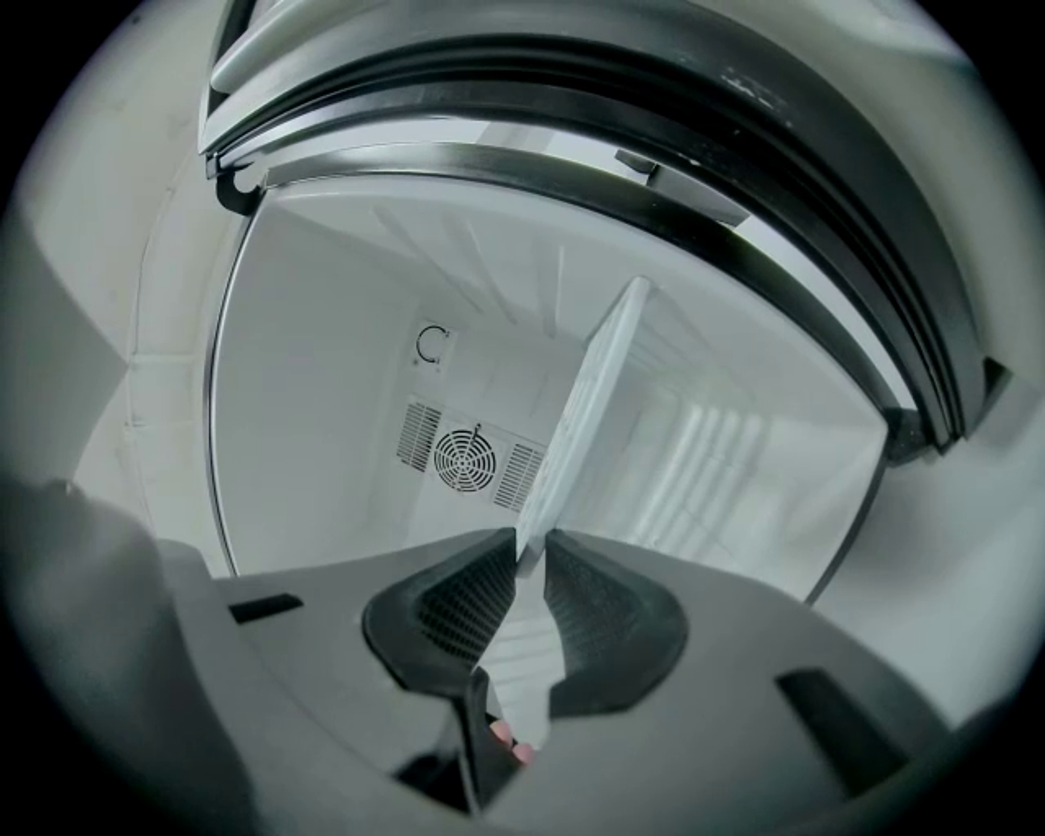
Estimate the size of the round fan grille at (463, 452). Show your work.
Physical span: about 8.5 cm
Edge pixels: (459, 429), (470, 492)
Apparent span = sqrt((470 - 459)^2 + (492 - 429)^2) = 64 px
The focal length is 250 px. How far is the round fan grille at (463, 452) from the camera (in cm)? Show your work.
Distance from the camera = focal length * physical span / apparent span = 250 * 8.5 / 64 = 33.2 cm
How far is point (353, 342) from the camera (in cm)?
22.1
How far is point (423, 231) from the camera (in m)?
0.10
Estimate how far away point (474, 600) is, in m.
0.08
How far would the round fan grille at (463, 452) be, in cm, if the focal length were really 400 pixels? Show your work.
Distance from the camera = focal length * physical span / apparent span = 400 * 8.5 / 64 = 53.1 cm
